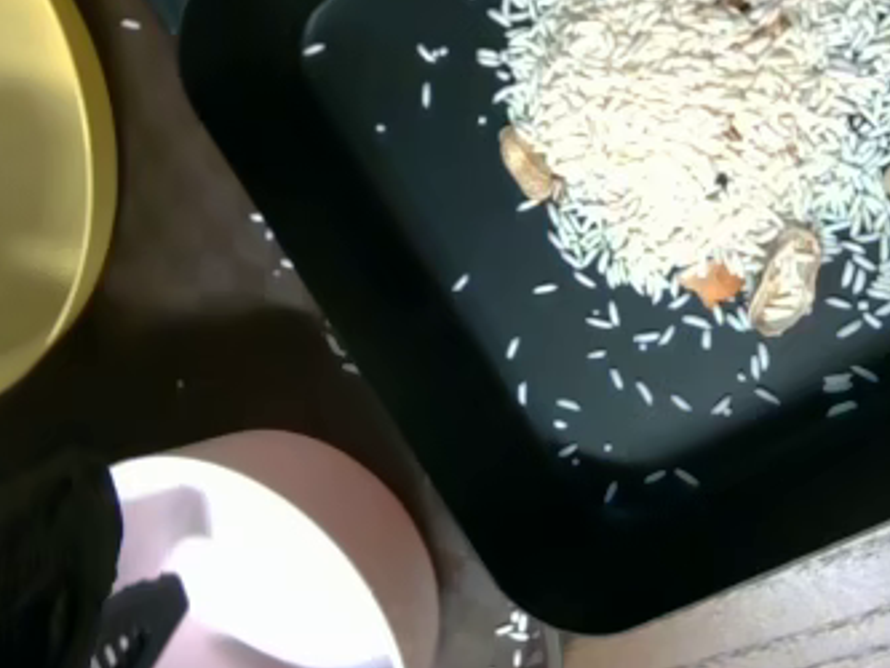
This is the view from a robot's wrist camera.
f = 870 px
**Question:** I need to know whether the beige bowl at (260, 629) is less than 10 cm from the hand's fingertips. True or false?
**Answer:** False

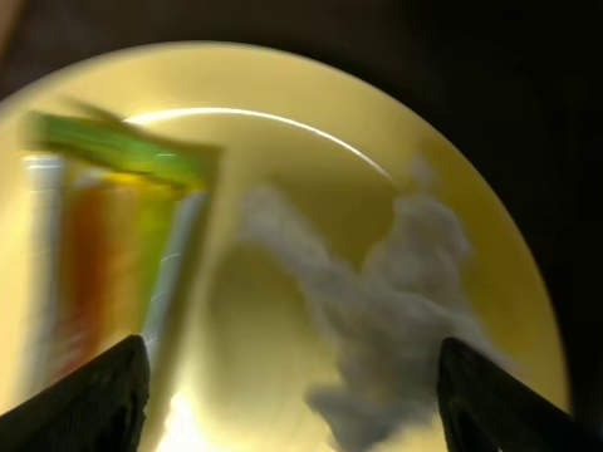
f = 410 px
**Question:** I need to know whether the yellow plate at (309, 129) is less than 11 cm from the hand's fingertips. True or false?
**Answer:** True

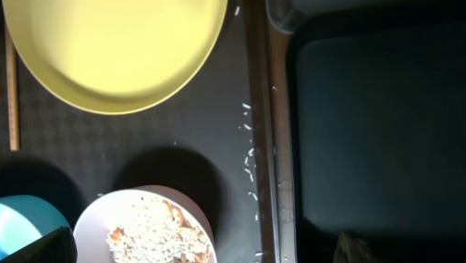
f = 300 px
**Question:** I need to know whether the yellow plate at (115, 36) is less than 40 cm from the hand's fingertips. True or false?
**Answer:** True

